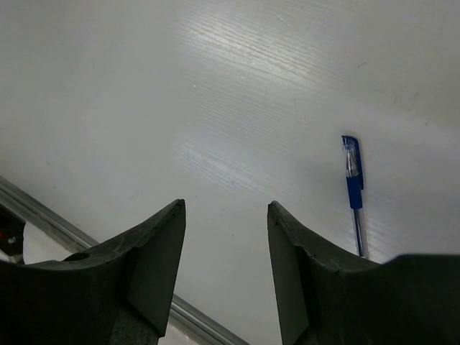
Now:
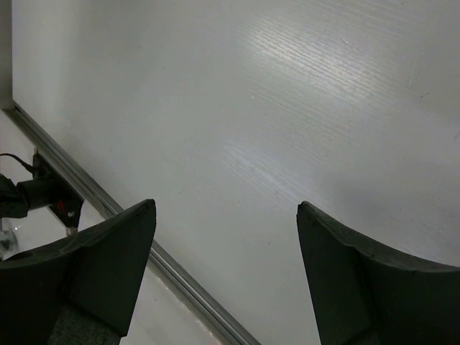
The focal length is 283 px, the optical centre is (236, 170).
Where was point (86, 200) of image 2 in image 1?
[28, 222]
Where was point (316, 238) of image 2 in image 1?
on the gripper
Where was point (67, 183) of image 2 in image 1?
[1, 207]
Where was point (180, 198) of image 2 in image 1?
[134, 203]
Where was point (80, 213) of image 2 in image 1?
[22, 237]
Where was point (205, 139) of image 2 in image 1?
[151, 137]
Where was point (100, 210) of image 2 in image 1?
[46, 230]
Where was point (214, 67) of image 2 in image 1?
[149, 58]
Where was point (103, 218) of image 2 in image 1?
[50, 238]
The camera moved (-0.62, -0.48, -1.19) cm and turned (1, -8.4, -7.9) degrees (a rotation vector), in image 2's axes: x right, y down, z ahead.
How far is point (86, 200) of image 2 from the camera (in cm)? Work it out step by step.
Match in image 1: (28, 222)
Lens distortion: small
With the camera's turn undone = (28, 222) rotated by (-1, 8.4, 7.9) degrees = (81, 198)
Parallax in x = 81 − 86 = -5 px, too small to triangulate
Depth ≈ 53.8 cm
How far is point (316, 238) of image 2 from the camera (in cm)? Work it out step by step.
Match in image 1: it moves with the camera, so can't triangulate
Depth ≈ 11.2 cm
